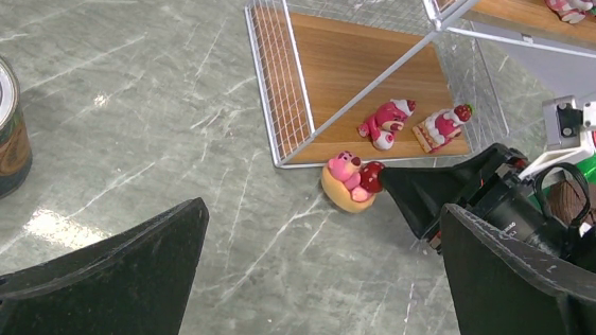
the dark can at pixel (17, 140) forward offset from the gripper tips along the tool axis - 4 in
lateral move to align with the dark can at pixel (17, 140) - 8 in to the left
